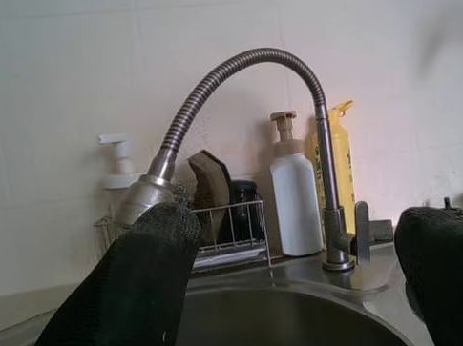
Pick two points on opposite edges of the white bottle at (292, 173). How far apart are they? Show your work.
Physical span ≈ 18.5 cm
Edge pixels: (284, 111), (304, 255)
Span in pixels = √((304 − 284)² + (255 − 111)²) = 145 px
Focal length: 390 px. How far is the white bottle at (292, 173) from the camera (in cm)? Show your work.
Distance from the camera = focal length × physical span / span in pixels = 390 × 18.5 / 145 = 49.8 cm
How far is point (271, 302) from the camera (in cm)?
42.9
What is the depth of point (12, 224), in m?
0.49
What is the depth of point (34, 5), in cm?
48.4
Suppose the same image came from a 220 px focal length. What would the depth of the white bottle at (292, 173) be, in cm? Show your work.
Distance from the camera = focal length × physical span / span in pixels = 220 × 18.5 / 145 = 28.1 cm
